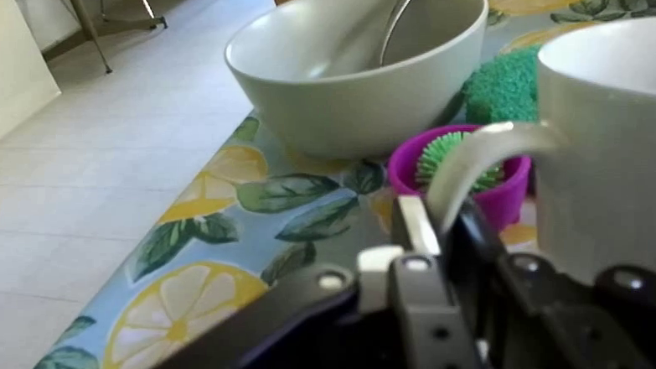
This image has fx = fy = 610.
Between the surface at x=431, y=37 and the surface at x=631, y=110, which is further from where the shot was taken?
surface at x=431, y=37
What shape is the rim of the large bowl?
The rim of the large bowl is round.
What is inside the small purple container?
A spiky light green object is inside the small purple container.
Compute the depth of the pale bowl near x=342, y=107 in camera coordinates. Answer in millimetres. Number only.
290
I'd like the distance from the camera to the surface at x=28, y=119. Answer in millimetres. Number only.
2602
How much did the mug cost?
I can't tell the mug's price from the photo.
